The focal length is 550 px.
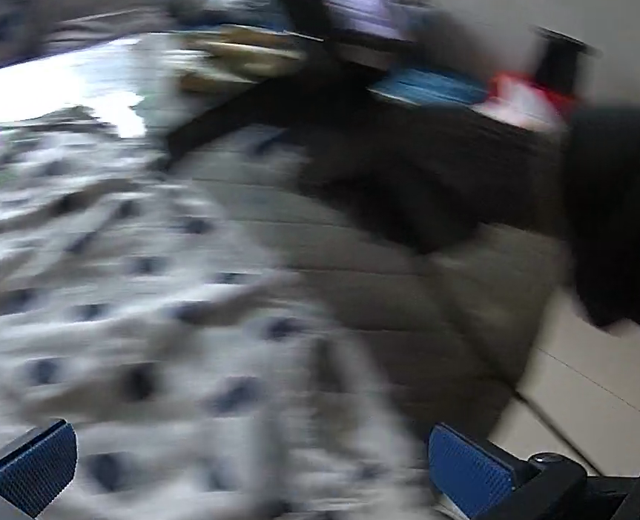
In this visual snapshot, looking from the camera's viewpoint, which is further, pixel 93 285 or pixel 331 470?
pixel 93 285

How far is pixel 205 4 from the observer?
2299 millimetres

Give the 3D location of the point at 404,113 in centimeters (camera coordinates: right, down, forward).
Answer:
(4.7, -7.9, 29.1)

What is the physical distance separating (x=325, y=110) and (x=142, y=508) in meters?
0.223

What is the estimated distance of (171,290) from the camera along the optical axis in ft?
1.106

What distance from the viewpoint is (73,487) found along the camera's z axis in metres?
0.212

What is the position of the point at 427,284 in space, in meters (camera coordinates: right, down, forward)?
(0.077, 0.017, 0.393)

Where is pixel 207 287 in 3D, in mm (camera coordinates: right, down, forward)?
(-71, 17, 345)

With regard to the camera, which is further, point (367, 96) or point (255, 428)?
point (367, 96)

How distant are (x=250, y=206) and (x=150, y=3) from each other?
7.098 ft

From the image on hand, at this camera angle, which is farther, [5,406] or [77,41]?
[77,41]

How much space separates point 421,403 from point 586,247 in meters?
0.123

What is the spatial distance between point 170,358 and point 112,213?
6.28 inches

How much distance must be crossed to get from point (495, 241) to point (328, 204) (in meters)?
0.202

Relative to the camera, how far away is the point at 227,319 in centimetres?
32.5

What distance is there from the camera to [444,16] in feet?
7.016

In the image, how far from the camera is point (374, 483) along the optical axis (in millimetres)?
247

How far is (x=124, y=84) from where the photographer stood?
0.659 metres

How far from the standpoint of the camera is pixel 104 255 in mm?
355

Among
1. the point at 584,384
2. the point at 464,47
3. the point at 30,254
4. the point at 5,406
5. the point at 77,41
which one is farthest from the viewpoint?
the point at 464,47

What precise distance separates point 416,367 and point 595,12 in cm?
201.9

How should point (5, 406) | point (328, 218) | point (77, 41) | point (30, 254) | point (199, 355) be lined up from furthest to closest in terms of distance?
1. point (77, 41)
2. point (328, 218)
3. point (30, 254)
4. point (199, 355)
5. point (5, 406)

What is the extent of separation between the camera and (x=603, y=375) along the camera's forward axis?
5.183 feet
